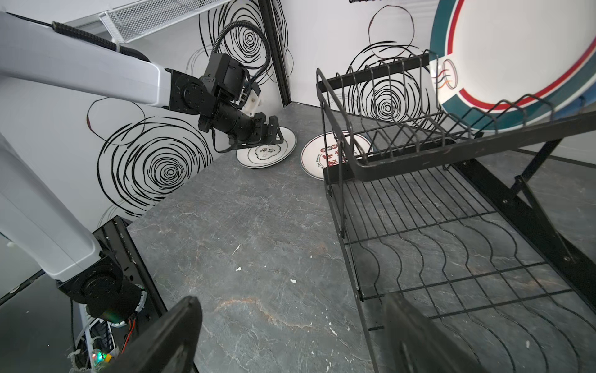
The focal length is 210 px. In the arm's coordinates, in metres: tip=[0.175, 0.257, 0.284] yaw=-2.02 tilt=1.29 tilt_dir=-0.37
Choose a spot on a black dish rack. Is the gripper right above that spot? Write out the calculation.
Black dish rack: pixel (435, 226)
Where the gripper would land: below the picture
Error right in the picture ~ 0.202 m
Error up in the picture ~ 0.186 m
Picture right, in the arm's axes = (cos(yaw), sin(yaw)) = (cos(-2.02), sin(-2.02)) = (-0.434, -0.901)
Picture up, in the arm's axes = (-sin(yaw), cos(yaw)) = (0.901, -0.434)
Move = error right * picture right + error up * picture up = 0.202 * (-0.434, -0.901) + 0.186 * (0.901, -0.434) = (0.080, -0.263) m
Target = tip + move = (0.175, 0.257) + (0.080, -0.263) = (0.255, -0.006) m
Distance to move = sqrt(0.080**2 + (-0.263)**2) = 0.275 m
Lined up (within 0.02 m)? 0.275 >= 0.02, so no
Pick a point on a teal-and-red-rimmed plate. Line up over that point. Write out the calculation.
Teal-and-red-rimmed plate: pixel (516, 48)
Where the gripper would land: below the picture
Error right in the picture ~ 0.250 m
Error up in the picture ~ 0.223 m
Picture right, in the arm's axes = (cos(yaw), sin(yaw)) = (cos(-2.02), sin(-2.02)) = (-0.434, -0.901)
Picture up, in the arm's axes = (-sin(yaw), cos(yaw)) = (0.901, -0.434)
Move = error right * picture right + error up * picture up = 0.250 * (-0.434, -0.901) + 0.223 * (0.901, -0.434) = (0.092, -0.322) m
Target = tip + move = (0.175, 0.257) + (0.092, -0.322) = (0.267, -0.065) m
Distance to move = sqrt(0.092**2 + (-0.322)**2) = 0.335 m
Lined up already (within 0.02 m)? 0.335 >= 0.02, so no
